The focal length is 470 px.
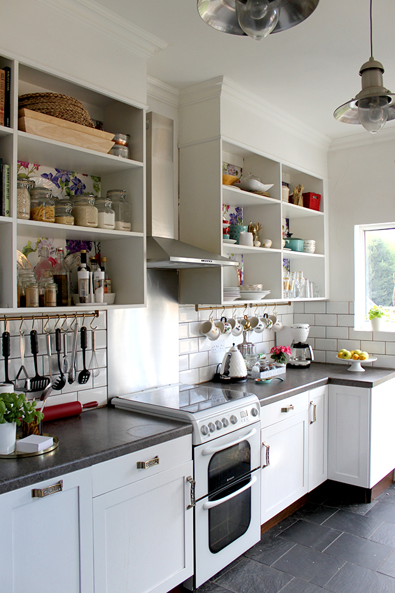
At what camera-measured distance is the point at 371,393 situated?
3.31 metres

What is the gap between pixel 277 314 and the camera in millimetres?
4156

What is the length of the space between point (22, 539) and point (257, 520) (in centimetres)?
152

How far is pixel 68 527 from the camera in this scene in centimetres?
172

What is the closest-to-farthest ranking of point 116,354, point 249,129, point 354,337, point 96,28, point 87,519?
point 87,519
point 96,28
point 116,354
point 249,129
point 354,337

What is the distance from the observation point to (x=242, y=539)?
2.57 m

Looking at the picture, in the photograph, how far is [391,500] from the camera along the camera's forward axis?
340cm

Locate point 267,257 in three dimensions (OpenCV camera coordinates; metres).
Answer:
(0.54, -0.30, 3.65)

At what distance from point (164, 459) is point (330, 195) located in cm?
297

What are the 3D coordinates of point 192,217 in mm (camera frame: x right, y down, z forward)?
(-34, -523, 3121)

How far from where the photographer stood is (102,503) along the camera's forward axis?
1840 millimetres

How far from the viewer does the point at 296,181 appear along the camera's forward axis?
420 cm

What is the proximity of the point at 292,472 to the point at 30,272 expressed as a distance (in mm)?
2087

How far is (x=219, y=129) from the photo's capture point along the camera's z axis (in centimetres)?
299

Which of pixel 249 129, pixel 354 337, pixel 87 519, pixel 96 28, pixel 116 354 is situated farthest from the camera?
pixel 354 337

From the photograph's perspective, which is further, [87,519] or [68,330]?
[68,330]

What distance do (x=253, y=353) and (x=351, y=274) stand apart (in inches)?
46.4

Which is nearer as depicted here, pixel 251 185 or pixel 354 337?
pixel 251 185

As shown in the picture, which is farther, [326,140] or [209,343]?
[326,140]

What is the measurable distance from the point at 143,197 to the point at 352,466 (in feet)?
7.97

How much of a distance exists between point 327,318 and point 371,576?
7.09 feet

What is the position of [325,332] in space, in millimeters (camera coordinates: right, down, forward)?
(1143, 326, 4211)

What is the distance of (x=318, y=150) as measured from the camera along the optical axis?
13.3 ft
